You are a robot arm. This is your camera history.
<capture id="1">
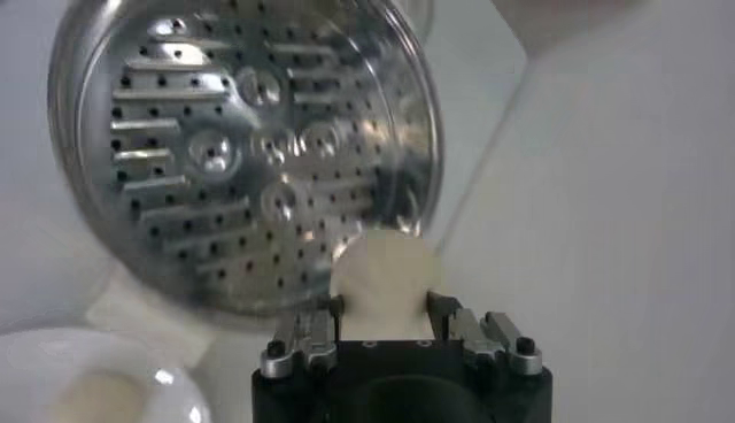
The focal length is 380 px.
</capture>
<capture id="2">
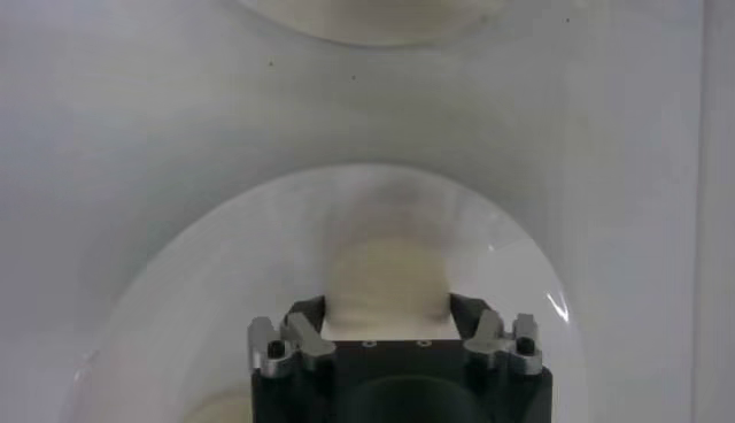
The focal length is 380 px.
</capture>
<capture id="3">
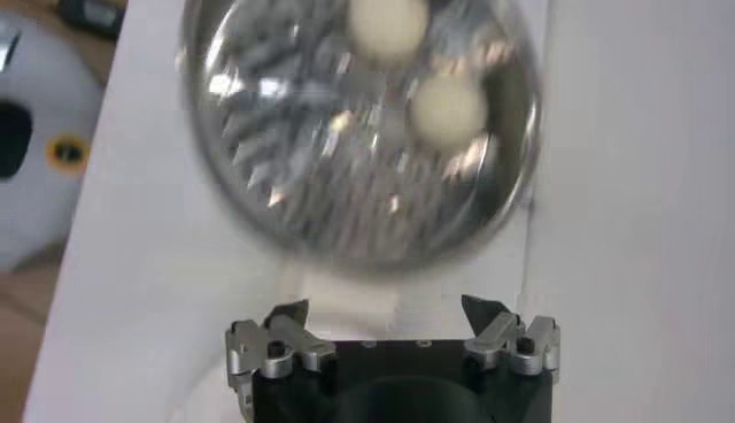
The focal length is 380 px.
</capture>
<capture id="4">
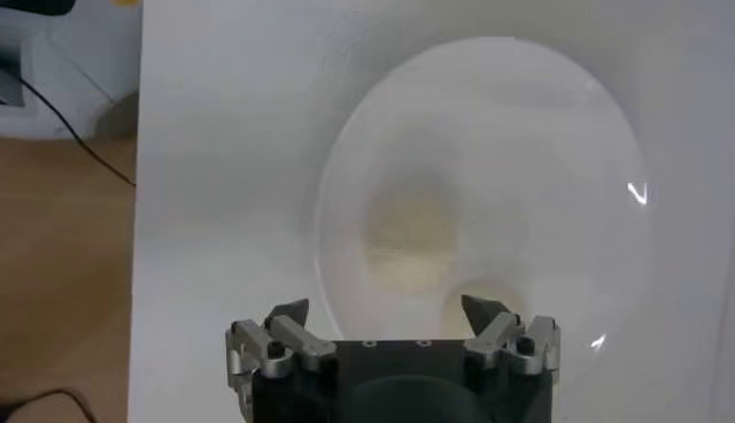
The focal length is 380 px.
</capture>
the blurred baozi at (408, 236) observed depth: 32 centimeters
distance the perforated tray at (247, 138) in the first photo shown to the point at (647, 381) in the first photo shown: 42 centimeters
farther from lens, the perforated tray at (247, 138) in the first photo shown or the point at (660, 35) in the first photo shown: the point at (660, 35) in the first photo shown
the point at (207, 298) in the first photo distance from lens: 30 centimeters
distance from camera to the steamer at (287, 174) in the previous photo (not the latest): 32 centimeters
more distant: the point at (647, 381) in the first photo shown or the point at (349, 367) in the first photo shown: the point at (647, 381) in the first photo shown
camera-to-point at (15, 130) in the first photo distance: 37 centimeters
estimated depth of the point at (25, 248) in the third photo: 85 centimeters
